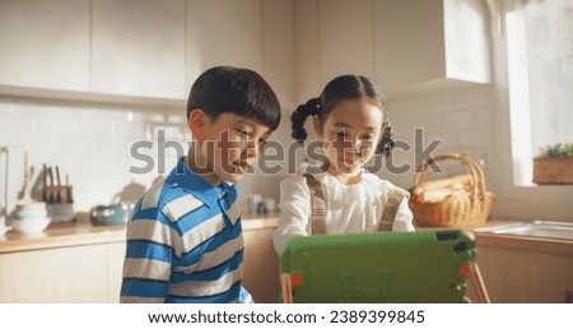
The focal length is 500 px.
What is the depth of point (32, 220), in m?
1.582
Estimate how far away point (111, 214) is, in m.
1.830
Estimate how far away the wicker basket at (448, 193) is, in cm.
161.8
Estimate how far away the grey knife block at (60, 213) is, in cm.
188.3
